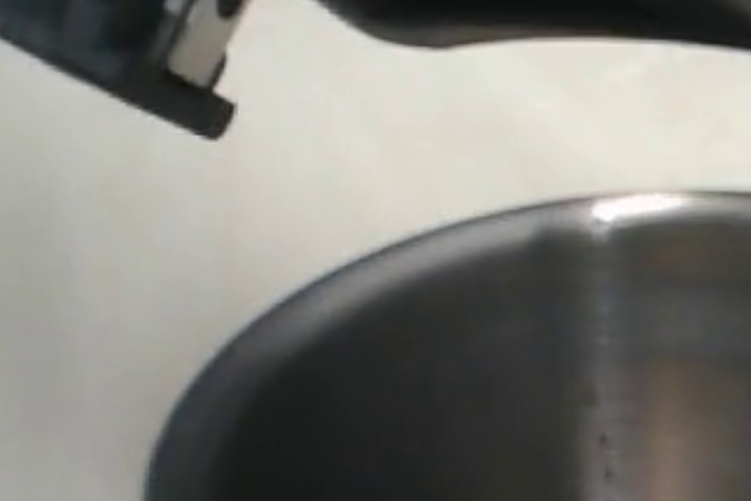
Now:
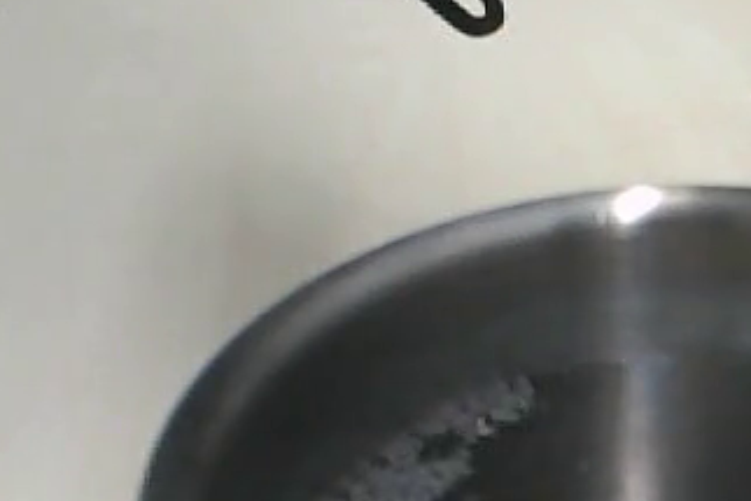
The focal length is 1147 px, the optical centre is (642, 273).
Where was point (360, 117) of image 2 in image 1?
[124, 134]
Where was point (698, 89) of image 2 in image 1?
[486, 100]
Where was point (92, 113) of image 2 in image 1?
out of view
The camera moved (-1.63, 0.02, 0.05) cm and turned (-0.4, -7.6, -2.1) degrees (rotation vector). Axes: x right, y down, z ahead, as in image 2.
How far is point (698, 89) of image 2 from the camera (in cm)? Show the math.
Same point in image 1: (486, 100)
Lens distortion: small
Corrected for the turn = (486, 100) rotated by (0.4, 7.6, 2.1) degrees = (645, 91)
Shift in x = 645 - 698 = -53 px
Pixels from centre = 645 - 642 = 3 px
Depth = (focal length * move right - pixels from centre * move ahead) / shift = (1147 * (-1.63) - 3 * 0.05) / (-53) = (-1869.61 - 0.15) / (-53) = -1869.76 / (-53) = 35.3 cm
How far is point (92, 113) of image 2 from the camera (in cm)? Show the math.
Same point in image 1: out of view, so can't triangulate
Depth ≈ 34.7 cm
